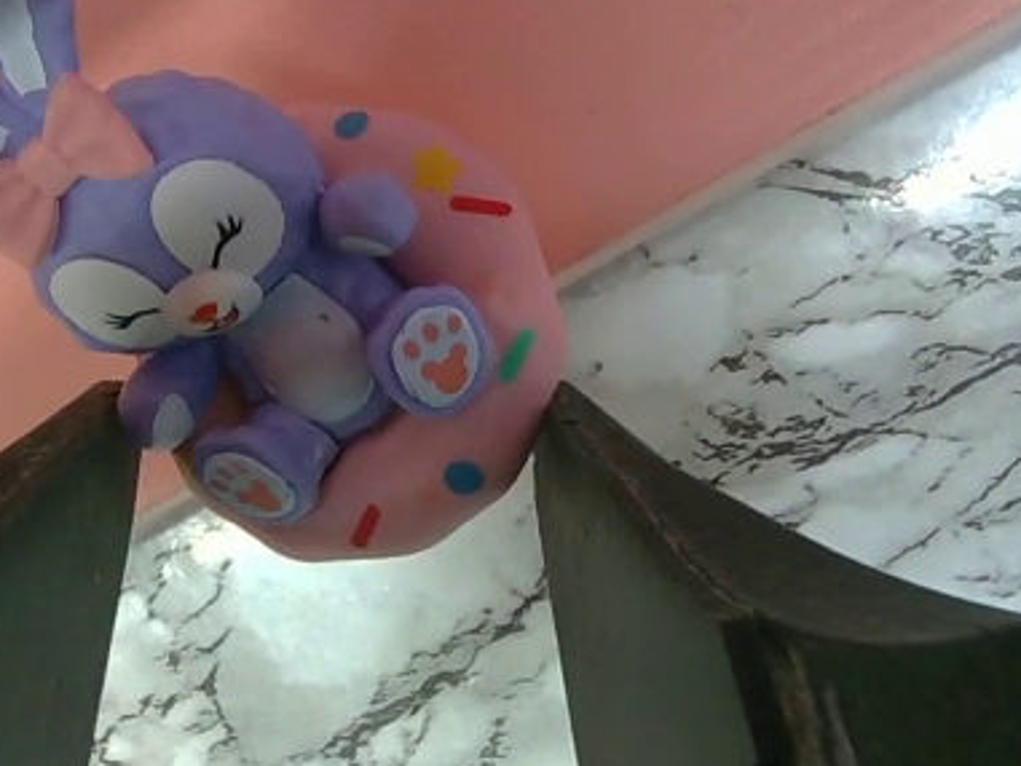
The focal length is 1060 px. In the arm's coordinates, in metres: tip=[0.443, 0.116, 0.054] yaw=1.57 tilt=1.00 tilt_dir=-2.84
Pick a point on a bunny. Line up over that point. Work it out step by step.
Bunny: at (167, 204)
Going straight down, the gripper lands at: (331, 409)
Gap right in the picture ~ 0.002 m
Gap up in the picture ~ 0.025 m
Picture right, in the arm's axes = (cos(yaw), sin(yaw)) = (cos(1.57), sin(1.57)) = (0.001, 1.000)
Picture up, in the arm's axes = (-sin(yaw), cos(yaw)) = (-1.000, 0.001)
Move = gap right * picture right + gap up * picture up = 0.002 * (0.001, 1.000) + 0.025 * (-1.000, 0.001) = (-0.025, 0.002) m
Goal = tip + move = (0.443, 0.116) + (-0.025, 0.002) = (0.418, 0.118) m
Length of the move = sqrt((-0.025)**2 + 0.002**2) = 0.025 m
Already lined up (within 0.02 m)? 0.025 >= 0.02, so no
